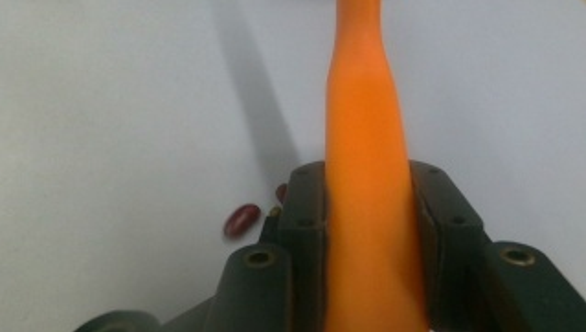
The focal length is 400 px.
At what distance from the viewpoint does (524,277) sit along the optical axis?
5.9cm

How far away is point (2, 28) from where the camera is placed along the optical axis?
198 millimetres

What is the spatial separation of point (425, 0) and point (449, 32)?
33mm

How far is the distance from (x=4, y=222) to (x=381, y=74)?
0.139 metres

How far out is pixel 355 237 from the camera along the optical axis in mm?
81

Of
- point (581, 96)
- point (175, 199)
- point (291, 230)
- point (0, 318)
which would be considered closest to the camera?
point (291, 230)

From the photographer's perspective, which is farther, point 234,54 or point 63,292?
point 234,54

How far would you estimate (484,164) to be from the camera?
0.646 ft

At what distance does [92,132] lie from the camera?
17.3 cm

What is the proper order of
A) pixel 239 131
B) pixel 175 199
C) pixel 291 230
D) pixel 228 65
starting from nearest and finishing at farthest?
1. pixel 291 230
2. pixel 175 199
3. pixel 239 131
4. pixel 228 65

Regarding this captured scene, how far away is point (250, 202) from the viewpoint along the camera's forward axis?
0.542ft

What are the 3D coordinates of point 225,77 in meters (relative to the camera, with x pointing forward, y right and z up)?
(0.202, -0.033, 0.043)

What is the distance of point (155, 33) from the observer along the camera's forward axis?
0.212m

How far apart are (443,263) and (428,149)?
13.4 centimetres

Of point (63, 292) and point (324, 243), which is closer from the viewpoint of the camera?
point (324, 243)

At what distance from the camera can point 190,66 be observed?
7.98 inches

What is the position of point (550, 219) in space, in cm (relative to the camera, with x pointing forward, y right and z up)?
(18.3, 12.6, -2.6)

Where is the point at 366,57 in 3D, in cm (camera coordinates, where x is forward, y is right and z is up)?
(9.4, 1.8, 2.6)

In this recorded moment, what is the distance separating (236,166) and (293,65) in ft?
0.237

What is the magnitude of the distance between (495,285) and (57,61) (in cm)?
20.2

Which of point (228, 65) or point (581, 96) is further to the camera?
point (581, 96)

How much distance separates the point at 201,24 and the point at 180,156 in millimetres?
87

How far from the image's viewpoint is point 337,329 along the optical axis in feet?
0.239
